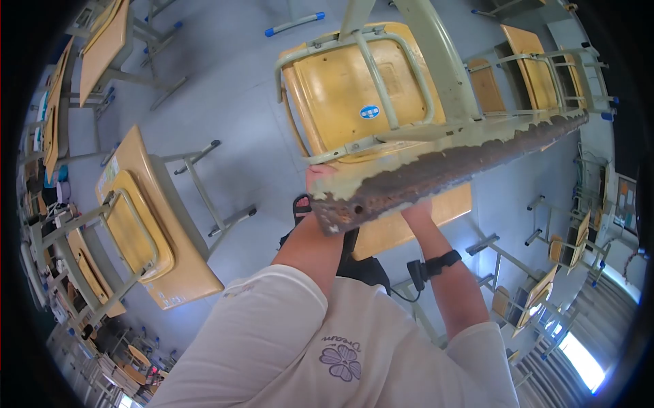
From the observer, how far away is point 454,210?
21.59 inches

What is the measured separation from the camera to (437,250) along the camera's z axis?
0.396 metres

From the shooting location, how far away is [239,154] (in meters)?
1.142

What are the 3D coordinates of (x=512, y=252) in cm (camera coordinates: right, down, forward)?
(213.9, 57.2, 179.6)

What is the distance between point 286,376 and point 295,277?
107 mm

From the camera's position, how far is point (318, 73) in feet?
1.344

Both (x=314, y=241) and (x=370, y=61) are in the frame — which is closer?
(x=314, y=241)

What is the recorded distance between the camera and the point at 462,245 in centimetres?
167.5

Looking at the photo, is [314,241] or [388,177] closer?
[388,177]

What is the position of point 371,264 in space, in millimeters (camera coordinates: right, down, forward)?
(128, 205, 700)

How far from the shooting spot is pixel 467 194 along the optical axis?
54.2 cm

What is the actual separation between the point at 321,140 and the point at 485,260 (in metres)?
2.342

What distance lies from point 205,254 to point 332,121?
0.615 m

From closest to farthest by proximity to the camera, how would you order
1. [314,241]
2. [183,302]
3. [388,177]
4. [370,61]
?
[388,177] → [314,241] → [370,61] → [183,302]

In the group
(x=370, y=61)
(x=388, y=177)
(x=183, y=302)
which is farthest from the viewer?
(x=183, y=302)

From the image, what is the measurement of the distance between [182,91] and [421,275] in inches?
62.23

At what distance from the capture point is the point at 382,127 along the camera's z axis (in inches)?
17.53

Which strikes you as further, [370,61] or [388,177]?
[370,61]

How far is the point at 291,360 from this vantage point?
14.6cm

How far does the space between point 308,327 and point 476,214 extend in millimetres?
1914

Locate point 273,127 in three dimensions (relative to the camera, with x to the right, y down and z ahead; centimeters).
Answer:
(-35.9, -46.3, 114.3)

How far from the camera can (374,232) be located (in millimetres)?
543
